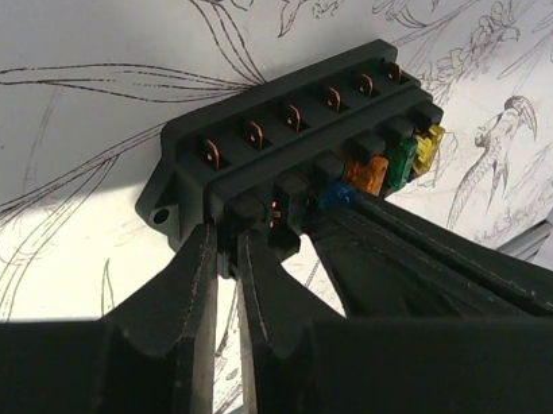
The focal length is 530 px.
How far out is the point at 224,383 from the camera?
0.281m

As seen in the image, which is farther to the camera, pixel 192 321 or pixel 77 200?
pixel 77 200

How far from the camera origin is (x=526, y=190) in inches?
19.30

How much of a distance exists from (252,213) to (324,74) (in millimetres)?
57

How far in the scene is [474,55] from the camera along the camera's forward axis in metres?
0.252

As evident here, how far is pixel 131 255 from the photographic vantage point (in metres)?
0.167

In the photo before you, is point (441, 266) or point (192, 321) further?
point (441, 266)

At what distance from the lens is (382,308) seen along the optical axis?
0.151 m

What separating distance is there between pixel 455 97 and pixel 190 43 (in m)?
0.173

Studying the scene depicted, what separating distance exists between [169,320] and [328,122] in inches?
3.86

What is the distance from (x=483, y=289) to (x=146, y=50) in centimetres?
10.0

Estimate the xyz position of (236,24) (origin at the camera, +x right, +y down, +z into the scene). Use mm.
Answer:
(-11, -49, 140)

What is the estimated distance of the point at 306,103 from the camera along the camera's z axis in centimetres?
16.6

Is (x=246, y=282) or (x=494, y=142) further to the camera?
(x=494, y=142)

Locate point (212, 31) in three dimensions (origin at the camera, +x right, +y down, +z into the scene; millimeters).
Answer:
(-17, -46, 136)

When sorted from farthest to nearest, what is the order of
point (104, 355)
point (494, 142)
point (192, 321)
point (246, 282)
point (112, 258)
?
point (494, 142)
point (112, 258)
point (246, 282)
point (192, 321)
point (104, 355)

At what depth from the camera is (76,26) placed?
0.109 metres

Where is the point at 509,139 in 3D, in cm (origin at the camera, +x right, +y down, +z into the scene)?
(15.6, -4.6, 36.7)

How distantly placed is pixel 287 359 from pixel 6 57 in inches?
3.60

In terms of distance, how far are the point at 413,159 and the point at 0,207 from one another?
13.1 cm

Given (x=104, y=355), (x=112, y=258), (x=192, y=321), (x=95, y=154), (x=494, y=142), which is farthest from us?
(x=494, y=142)

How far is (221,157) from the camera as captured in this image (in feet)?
0.477

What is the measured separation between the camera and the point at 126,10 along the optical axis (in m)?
0.115
